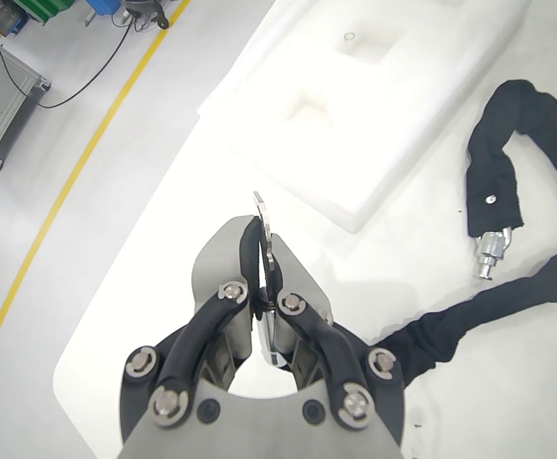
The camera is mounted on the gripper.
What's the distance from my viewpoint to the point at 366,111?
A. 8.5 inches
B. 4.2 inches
A. 8.5 inches
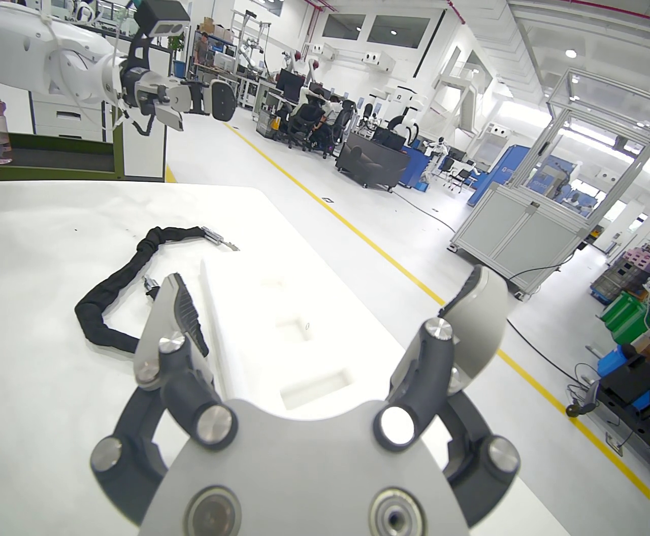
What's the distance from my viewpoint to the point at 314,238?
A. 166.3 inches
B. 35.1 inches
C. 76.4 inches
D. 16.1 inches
C. 76.4 inches
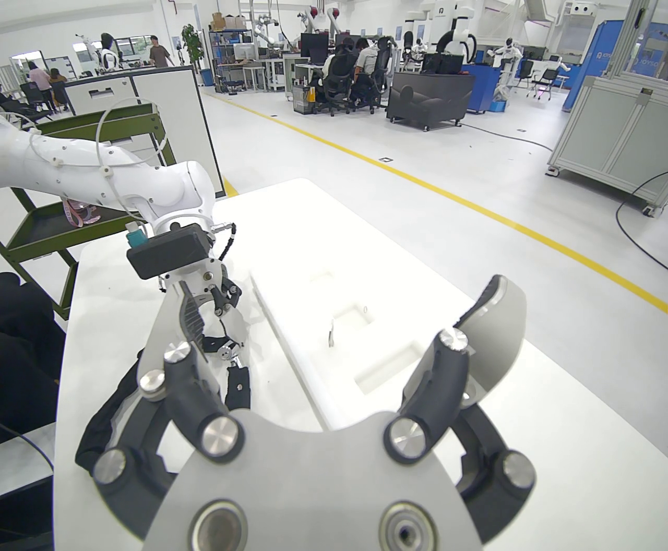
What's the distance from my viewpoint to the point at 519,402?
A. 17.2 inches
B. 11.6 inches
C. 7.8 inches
B. 11.6 inches
